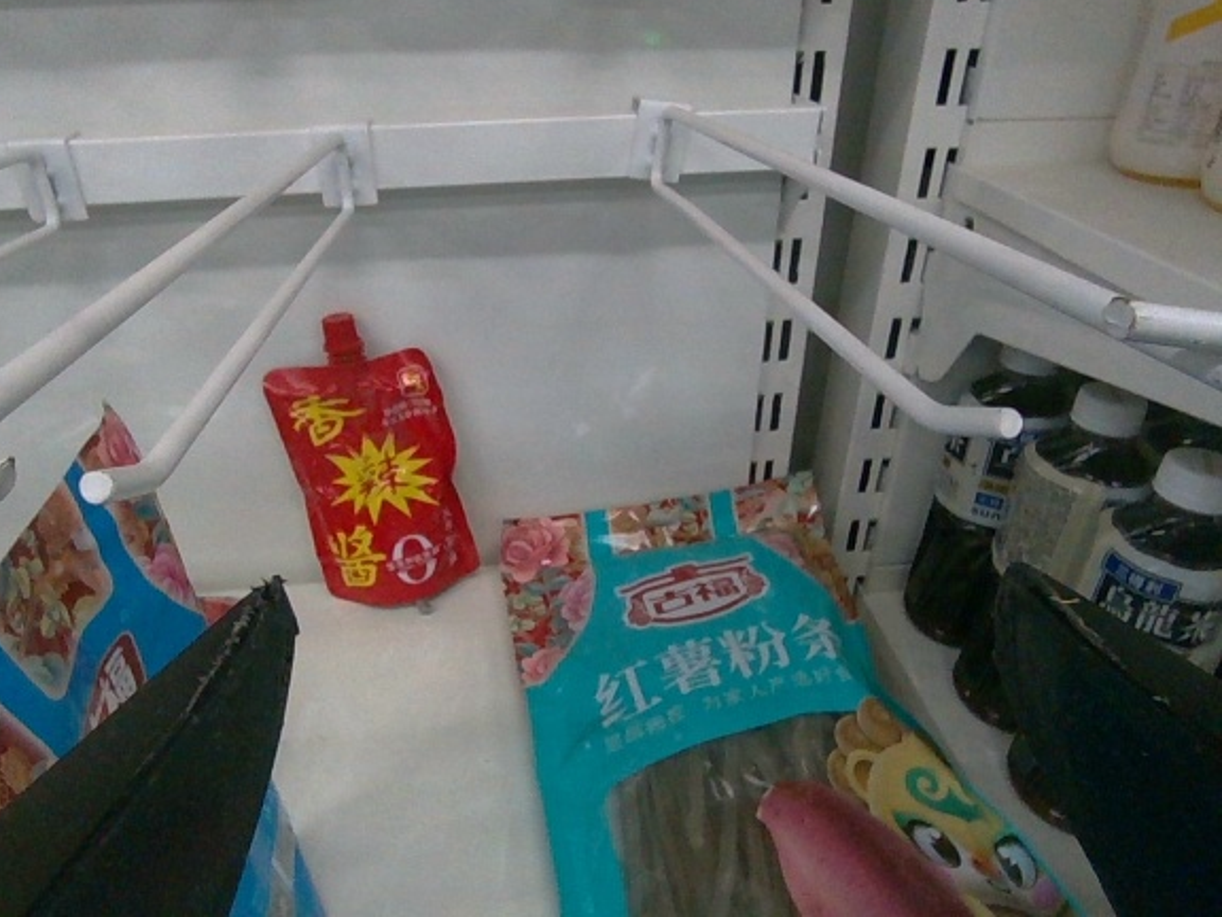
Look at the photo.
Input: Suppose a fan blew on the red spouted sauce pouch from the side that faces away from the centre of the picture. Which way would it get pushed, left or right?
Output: right
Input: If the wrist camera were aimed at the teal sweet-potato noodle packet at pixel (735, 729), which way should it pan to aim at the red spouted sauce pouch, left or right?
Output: left
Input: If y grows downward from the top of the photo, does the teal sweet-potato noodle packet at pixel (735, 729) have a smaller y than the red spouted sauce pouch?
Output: no
